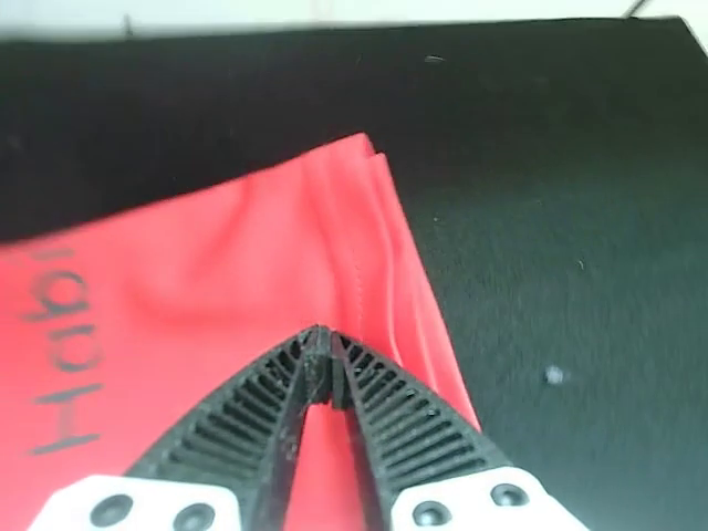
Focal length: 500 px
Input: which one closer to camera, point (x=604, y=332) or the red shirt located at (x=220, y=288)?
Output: red shirt located at (x=220, y=288)
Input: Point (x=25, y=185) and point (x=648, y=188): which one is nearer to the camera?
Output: point (x=25, y=185)
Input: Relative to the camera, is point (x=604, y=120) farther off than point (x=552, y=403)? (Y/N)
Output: Y.
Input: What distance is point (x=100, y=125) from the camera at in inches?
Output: 8.9
